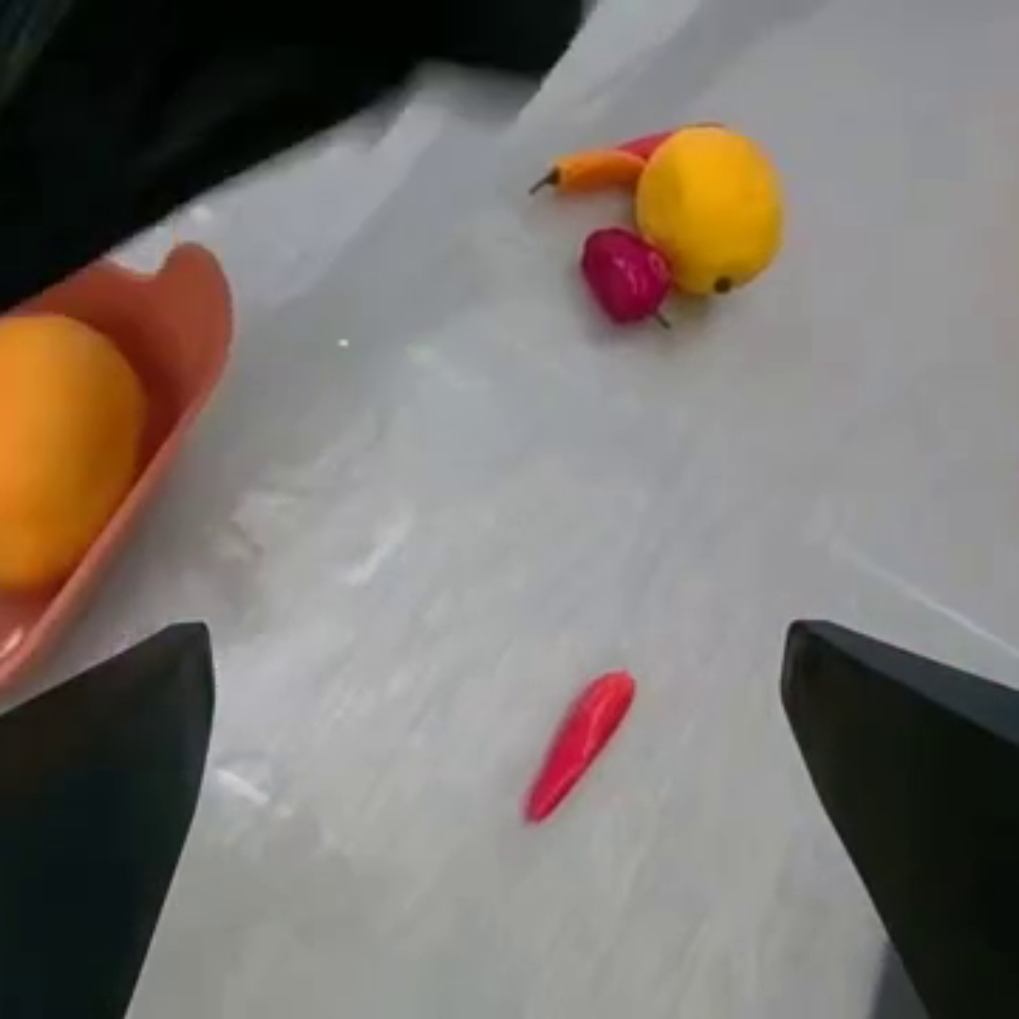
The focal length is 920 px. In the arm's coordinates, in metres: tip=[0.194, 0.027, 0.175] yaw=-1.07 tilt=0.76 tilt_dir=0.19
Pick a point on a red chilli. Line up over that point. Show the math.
Red chilli: at (595, 711)
Where the gripper would land: (278, 792)
Error right in the image ~ 0.098 m
Error up in the image ~ 0.025 m
Image right, in the arm's axes = (cos(yaw), sin(yaw)) = (cos(-1.07), sin(-1.07)) = (0.480, -0.877)
Image up, in the arm's axes = (-sin(yaw), cos(yaw)) = (0.877, 0.480)
Move = error right * image right + error up * image up = 0.098 * (0.480, -0.877) + 0.025 * (0.877, 0.480) = (0.069, -0.074) m
New position = tip + move = (0.194, 0.027) + (0.069, -0.074) = (0.263, -0.047) m
Length of the move = sqrt(0.069**2 + (-0.074)**2) = 0.101 m
Lined up to begin with (within 0.02 m)? 0.101 >= 0.02, so no
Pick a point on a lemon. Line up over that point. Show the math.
Lemon: at (709, 188)
Where the gripper would land: (278, 792)
Error right in the image ~ 0.141 m
Error up in the image ~ 0.212 m
Image right, in the arm's axes = (cos(yaw), sin(yaw)) = (cos(-1.07), sin(-1.07)) = (0.480, -0.877)
Image up, in the arm's axes = (-sin(yaw), cos(yaw)) = (0.877, 0.480)
Move = error right * image right + error up * image up = 0.141 * (0.480, -0.877) + 0.212 * (0.877, 0.480) = (0.254, -0.022) m
New position = tip + move = (0.194, 0.027) + (0.254, -0.022) = (0.448, 0.005) m
Length of the move = sqrt(0.254**2 + (-0.022)**2) = 0.255 m
Lined up to begin with (within 0.02 m)? 0.255 >= 0.02, so no
